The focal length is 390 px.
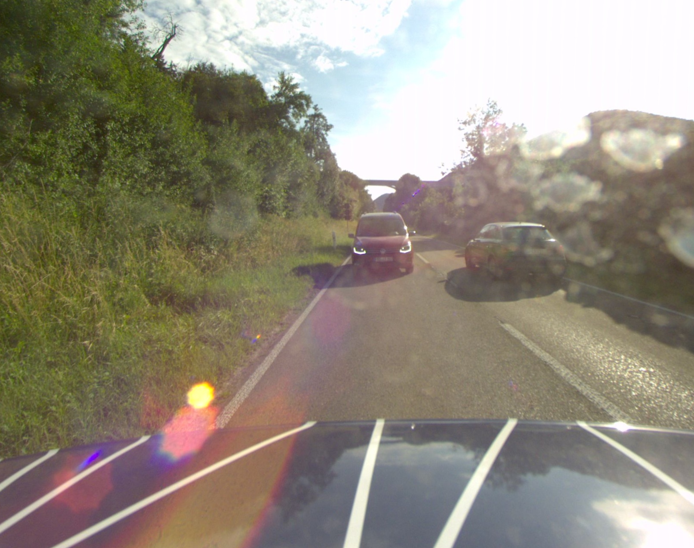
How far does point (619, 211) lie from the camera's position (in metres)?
12.3

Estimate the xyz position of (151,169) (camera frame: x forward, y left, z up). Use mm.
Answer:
(10838, 5238, 2859)

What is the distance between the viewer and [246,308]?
22.9ft

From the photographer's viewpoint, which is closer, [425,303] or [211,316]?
[211,316]

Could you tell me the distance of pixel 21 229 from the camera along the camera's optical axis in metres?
6.55

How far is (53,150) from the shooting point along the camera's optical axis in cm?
799

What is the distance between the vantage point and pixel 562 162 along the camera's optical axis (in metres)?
29.0

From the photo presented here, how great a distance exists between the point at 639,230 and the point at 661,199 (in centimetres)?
132

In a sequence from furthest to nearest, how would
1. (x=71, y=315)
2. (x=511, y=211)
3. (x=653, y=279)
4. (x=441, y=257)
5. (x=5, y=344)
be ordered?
1. (x=511, y=211)
2. (x=441, y=257)
3. (x=653, y=279)
4. (x=71, y=315)
5. (x=5, y=344)

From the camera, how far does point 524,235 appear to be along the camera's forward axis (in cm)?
774

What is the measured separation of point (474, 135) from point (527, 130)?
5654 mm

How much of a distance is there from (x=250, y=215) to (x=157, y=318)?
9.23 meters

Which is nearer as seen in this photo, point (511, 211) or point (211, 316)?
point (211, 316)

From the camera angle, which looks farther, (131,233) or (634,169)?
(634,169)

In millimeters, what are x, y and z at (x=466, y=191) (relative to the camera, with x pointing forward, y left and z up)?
(48940, -15835, 10710)

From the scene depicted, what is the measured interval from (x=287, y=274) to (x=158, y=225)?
10.8ft

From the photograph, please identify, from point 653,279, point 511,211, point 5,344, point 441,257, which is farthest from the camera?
point 511,211

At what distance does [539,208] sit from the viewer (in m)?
19.6

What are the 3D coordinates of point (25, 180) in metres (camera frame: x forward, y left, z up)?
(7.52, 5.80, 1.74)

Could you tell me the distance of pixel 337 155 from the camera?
41374 mm

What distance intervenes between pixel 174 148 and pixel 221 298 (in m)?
6.19

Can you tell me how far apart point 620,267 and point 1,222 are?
15.6 meters

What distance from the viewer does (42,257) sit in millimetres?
5824
